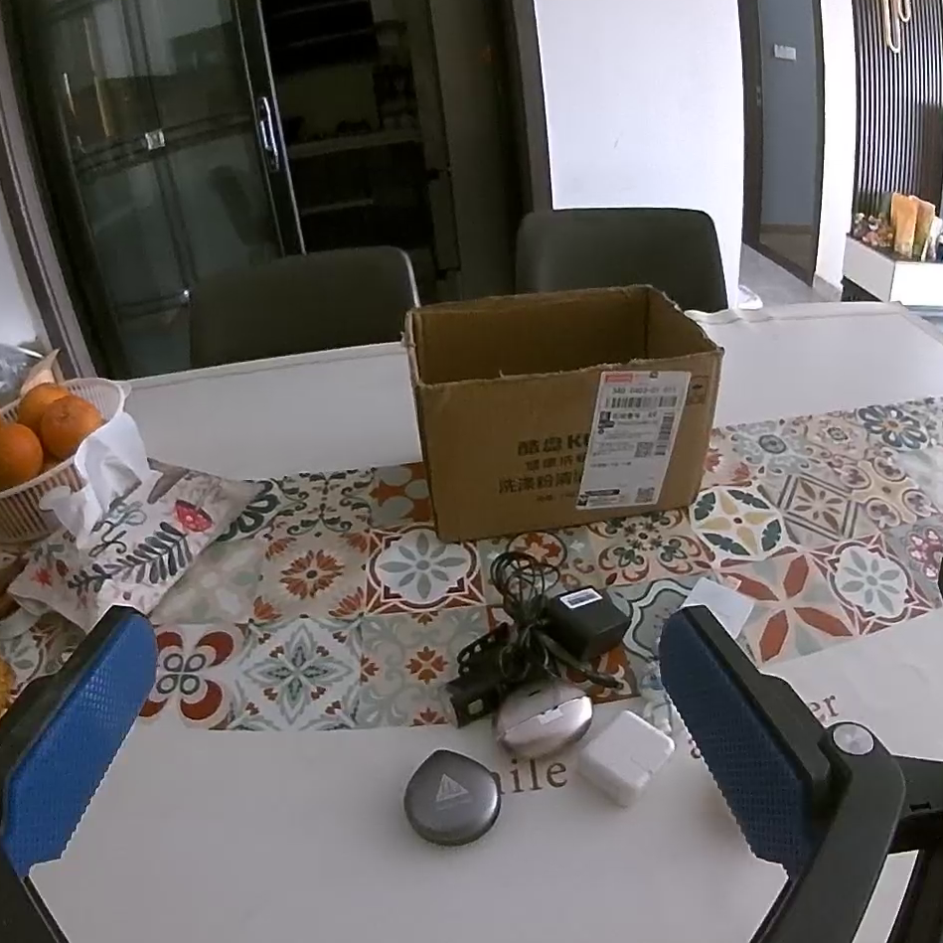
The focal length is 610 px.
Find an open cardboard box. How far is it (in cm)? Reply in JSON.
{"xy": [558, 414], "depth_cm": 43.4}
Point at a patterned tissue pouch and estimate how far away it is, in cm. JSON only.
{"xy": [136, 549], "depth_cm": 46.7}
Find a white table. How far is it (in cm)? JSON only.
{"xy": [315, 906], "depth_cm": 27.0}
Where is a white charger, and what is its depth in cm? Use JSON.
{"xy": [623, 757], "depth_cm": 30.0}
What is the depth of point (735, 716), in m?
0.078
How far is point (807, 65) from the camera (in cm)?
255.1
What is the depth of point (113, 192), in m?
1.603
